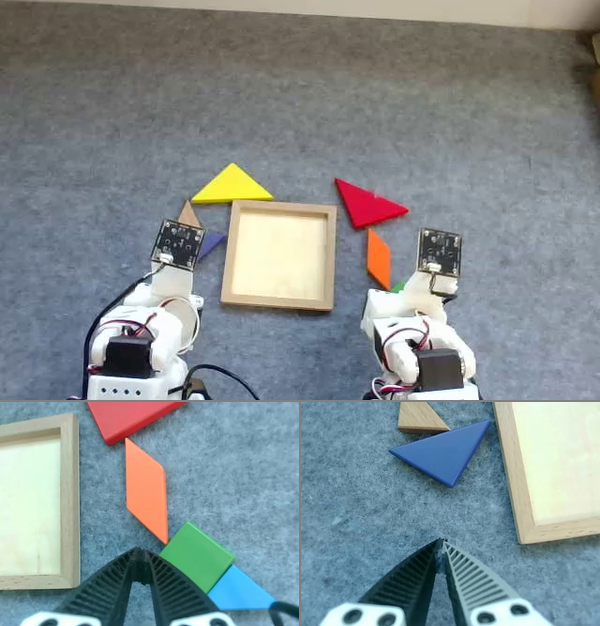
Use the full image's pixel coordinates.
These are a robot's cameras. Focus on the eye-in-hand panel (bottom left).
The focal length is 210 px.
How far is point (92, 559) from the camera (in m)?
0.144
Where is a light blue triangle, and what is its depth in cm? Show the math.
Position in the image: (238, 591)
Opposite edges: (232, 610), (254, 582)
Apparent size = √((254 − 232)² + (610 − 582)²) = 36 px
Real size ≈ 1.9 cm
Depth = focal length × real size ÷ apparent size = 210 × 1.9 ÷ 36 = 11.1 cm
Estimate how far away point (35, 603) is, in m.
0.146
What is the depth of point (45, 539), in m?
0.150
